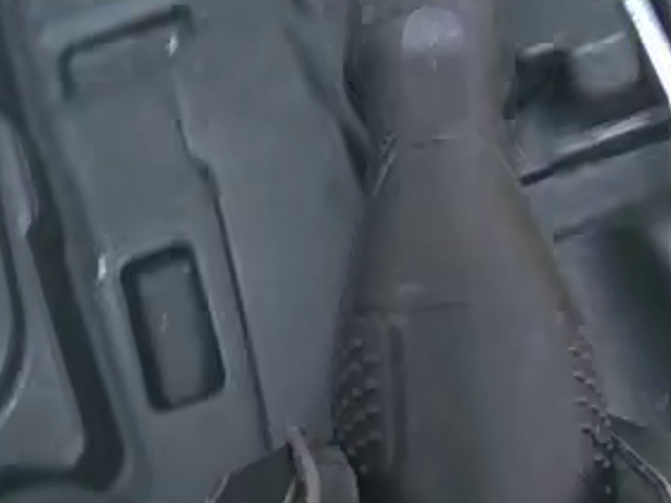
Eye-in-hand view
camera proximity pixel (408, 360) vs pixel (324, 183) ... pixel (408, 360)
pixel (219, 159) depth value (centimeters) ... 16.4
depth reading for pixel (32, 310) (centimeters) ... 15.3
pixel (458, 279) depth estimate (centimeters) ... 9.0
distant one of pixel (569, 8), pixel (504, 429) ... pixel (569, 8)
